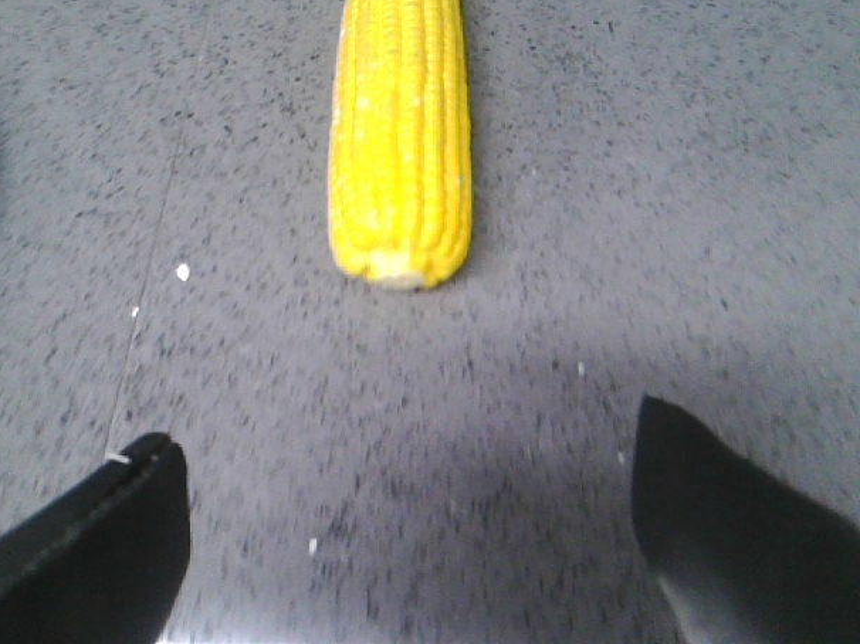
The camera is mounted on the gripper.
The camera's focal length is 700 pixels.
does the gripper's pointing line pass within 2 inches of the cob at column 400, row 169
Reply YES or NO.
YES
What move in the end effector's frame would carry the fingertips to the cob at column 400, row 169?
0.2 inches to the left, then 1.0 inches up, then 5.2 inches forward
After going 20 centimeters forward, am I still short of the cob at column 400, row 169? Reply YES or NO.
NO
